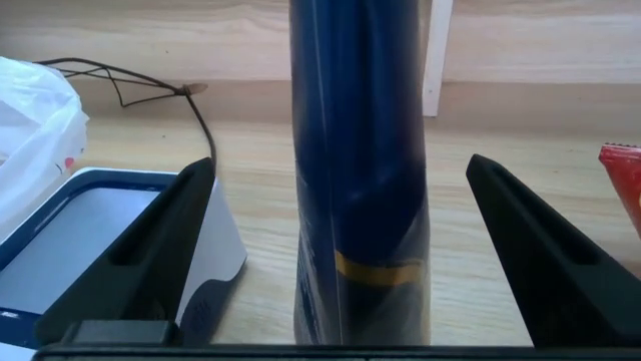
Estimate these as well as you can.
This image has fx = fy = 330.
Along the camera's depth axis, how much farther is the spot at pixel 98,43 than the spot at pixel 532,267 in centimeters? 41.7 centimeters
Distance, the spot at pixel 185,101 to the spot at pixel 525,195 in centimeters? 43.7 centimeters
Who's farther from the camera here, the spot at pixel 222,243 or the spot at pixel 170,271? the spot at pixel 222,243
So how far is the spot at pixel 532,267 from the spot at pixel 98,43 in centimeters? 62.5 centimeters
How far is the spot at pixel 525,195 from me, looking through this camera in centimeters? 9.7 centimeters
